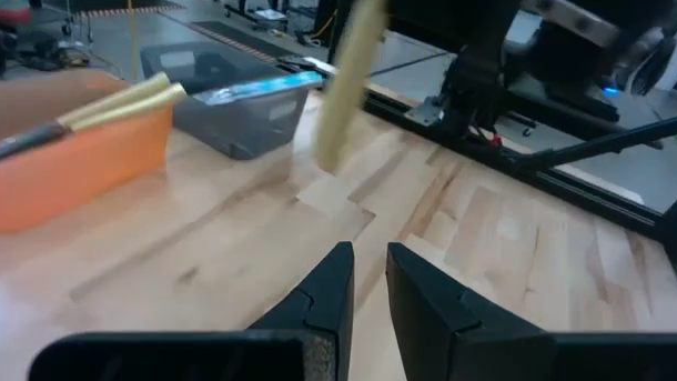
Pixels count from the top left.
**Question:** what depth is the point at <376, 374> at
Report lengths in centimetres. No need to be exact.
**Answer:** 26 cm.

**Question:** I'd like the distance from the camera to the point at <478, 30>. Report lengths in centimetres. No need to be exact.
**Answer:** 20 cm.

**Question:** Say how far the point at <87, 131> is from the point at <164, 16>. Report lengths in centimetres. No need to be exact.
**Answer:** 458 cm.

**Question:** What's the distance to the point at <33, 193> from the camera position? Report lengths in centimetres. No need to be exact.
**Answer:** 28 cm.

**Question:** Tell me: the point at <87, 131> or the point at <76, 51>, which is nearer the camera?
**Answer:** The point at <87, 131>.

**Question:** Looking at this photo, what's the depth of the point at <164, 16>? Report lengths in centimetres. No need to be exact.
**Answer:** 410 cm.

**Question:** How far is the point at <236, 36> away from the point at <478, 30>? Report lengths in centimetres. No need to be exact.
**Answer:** 448 cm.

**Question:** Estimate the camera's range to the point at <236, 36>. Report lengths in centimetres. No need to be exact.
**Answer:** 415 cm.

